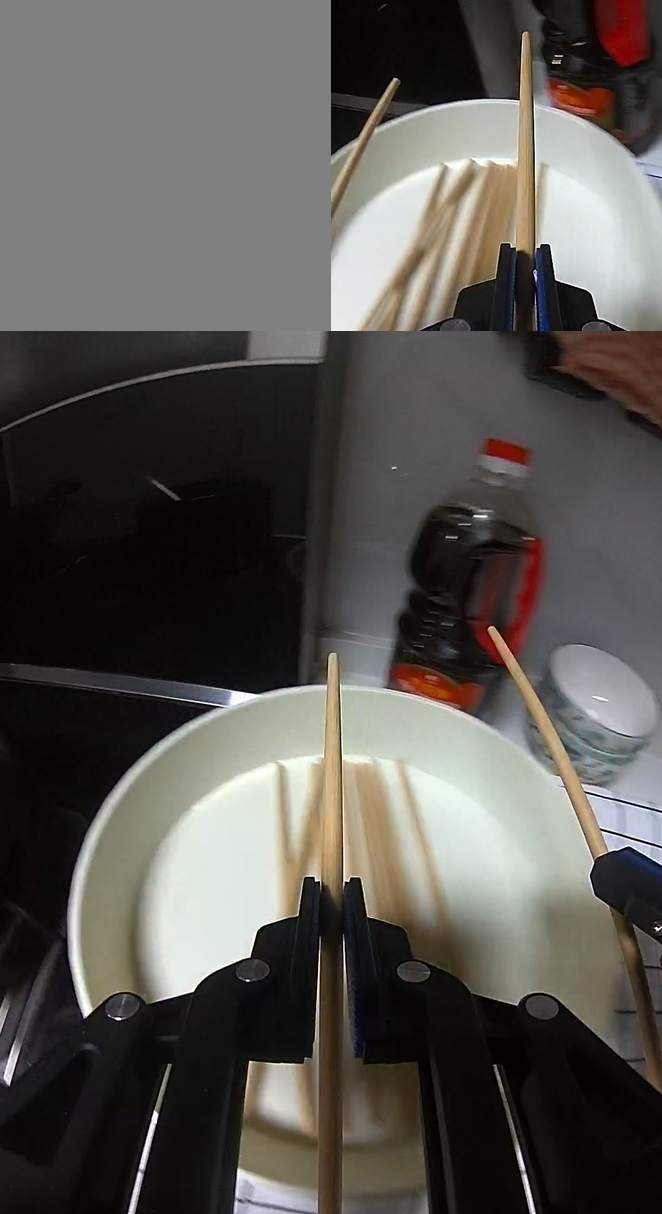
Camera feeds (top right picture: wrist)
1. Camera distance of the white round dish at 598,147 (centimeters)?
~25.3 cm.
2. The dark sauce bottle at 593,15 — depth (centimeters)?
~25.7 cm.
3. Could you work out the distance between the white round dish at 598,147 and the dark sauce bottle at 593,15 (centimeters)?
~10.1 cm.
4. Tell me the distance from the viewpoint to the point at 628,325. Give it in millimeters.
~209 mm.
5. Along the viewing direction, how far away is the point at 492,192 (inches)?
~12.2 in.
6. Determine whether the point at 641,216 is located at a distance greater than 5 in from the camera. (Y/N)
Y.
